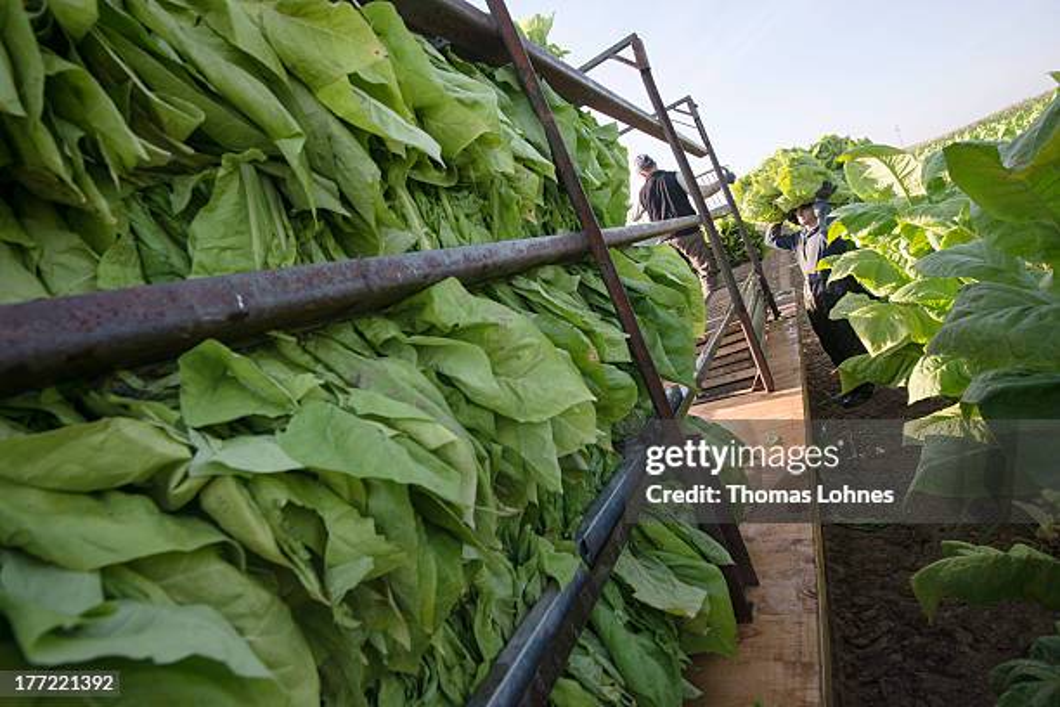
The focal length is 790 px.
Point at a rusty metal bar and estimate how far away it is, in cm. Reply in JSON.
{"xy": [705, 217], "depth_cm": 395.4}
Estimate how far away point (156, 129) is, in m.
1.67
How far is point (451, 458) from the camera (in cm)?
166.9
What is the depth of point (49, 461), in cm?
148.2
